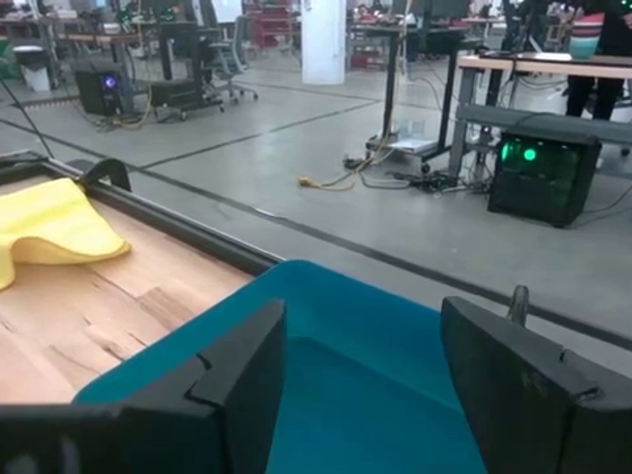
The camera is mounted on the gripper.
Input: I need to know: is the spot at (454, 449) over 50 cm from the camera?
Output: No
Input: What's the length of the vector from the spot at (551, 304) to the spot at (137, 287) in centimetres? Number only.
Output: 145.5
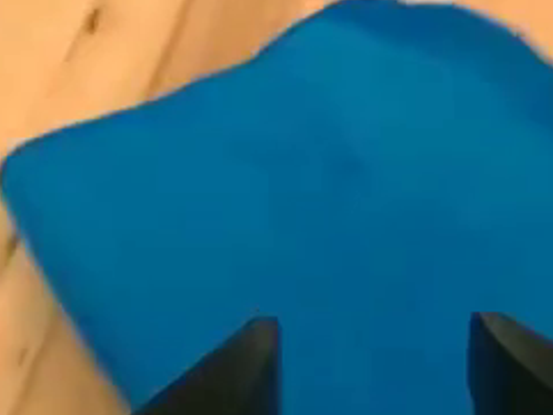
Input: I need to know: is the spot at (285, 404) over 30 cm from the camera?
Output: No
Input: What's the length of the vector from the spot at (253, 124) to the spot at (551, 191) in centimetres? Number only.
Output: 7.9
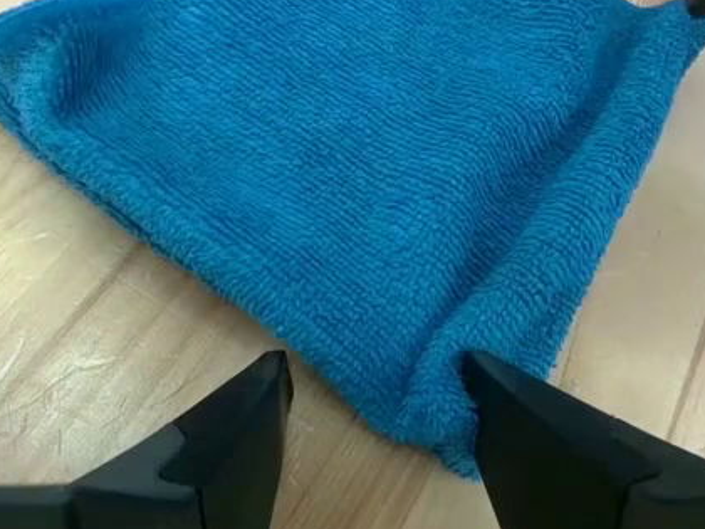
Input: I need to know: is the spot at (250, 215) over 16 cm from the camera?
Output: No
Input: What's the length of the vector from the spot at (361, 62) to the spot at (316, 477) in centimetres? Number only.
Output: 9.4
